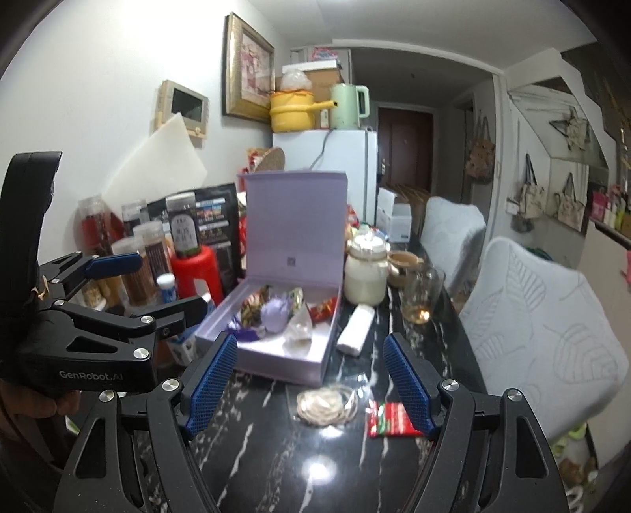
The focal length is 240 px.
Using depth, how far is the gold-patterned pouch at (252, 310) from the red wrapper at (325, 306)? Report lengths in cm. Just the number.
14.2
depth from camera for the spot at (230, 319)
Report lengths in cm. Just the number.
48.5
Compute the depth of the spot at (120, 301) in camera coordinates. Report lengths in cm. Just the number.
38.1
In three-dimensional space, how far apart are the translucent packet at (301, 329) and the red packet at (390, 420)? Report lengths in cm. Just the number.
20.4
